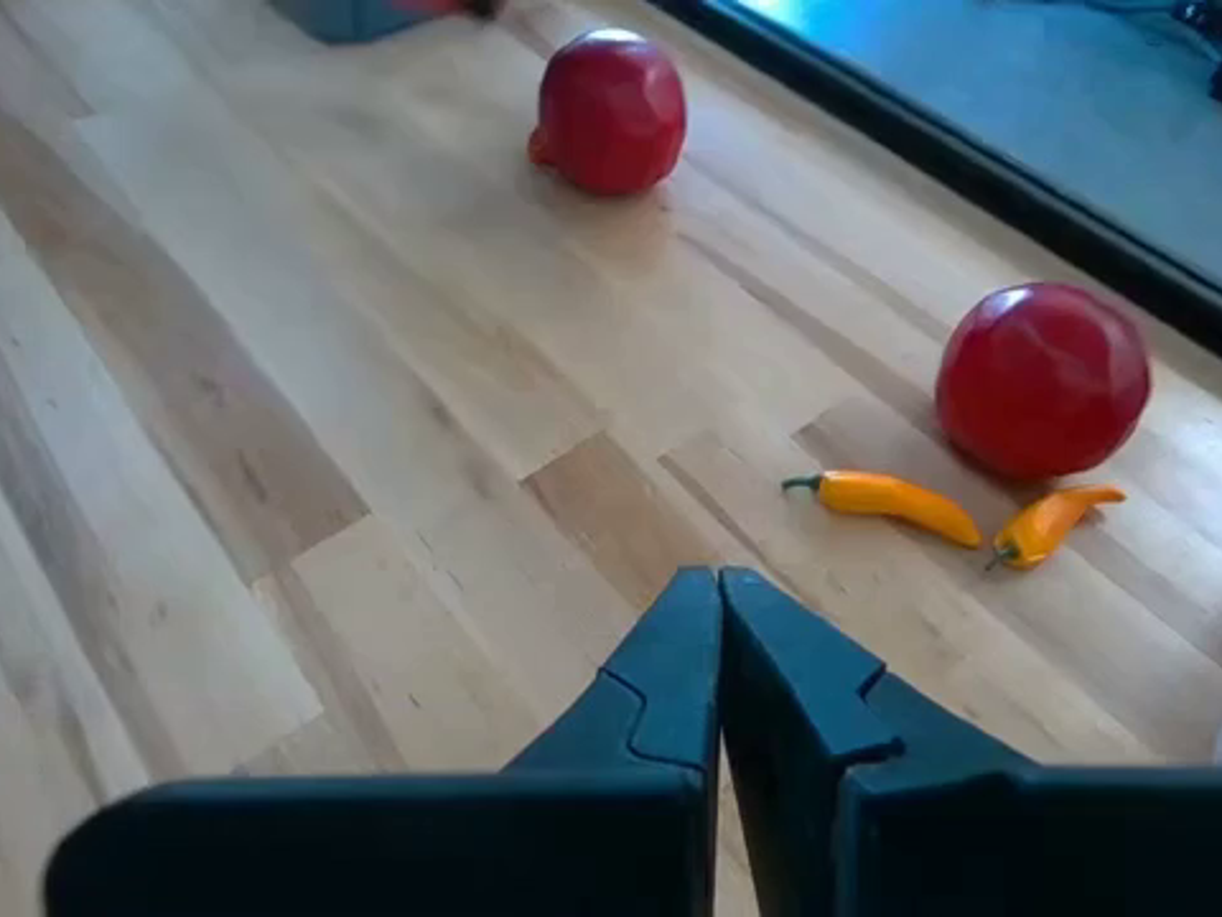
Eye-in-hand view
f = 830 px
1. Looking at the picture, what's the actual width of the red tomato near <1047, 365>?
roughly 6.5 cm
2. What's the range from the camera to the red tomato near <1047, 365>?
roughly 26.7 cm
